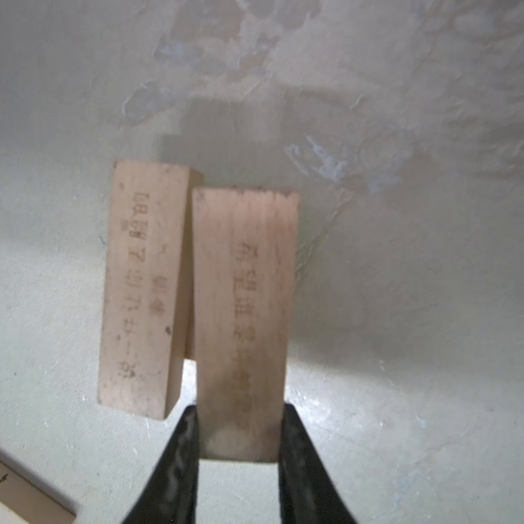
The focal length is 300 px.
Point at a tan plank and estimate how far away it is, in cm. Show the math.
Location: (244, 222)
Edges: (194, 323), (288, 326)
Apparent size = sqrt((288 - 194)**2 + (326 - 323)**2) = 94 px
Physical size ~ 2.6 cm
Distance = focal length * physical size / apparent size = 300 * 2.6 / 94 = 8.3 cm
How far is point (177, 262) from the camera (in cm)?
8.8
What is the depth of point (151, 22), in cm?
12.4
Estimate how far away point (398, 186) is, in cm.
11.3
